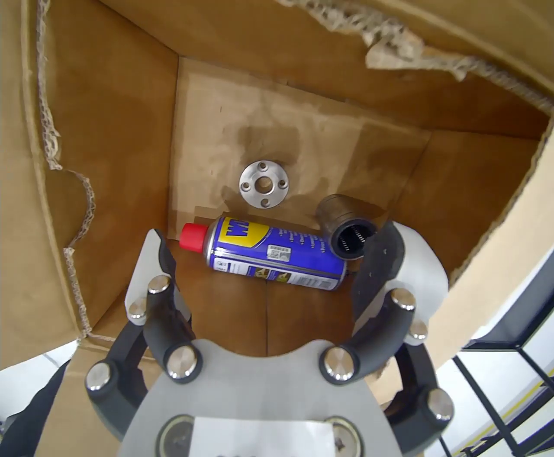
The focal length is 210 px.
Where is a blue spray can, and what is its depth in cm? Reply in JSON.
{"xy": [277, 256], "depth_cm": 22.8}
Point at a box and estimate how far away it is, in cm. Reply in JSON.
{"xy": [108, 152], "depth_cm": 13.8}
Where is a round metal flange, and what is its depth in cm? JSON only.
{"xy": [261, 185], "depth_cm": 24.3}
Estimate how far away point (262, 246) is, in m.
0.228
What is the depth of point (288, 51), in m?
0.124
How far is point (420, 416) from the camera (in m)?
0.057
